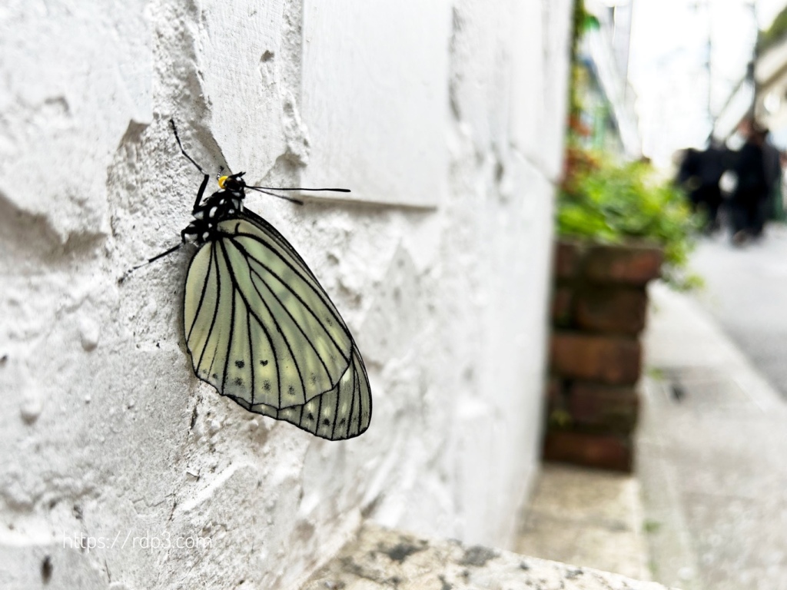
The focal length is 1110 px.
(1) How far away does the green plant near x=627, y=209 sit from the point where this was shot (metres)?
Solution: Approx. 2.13 m
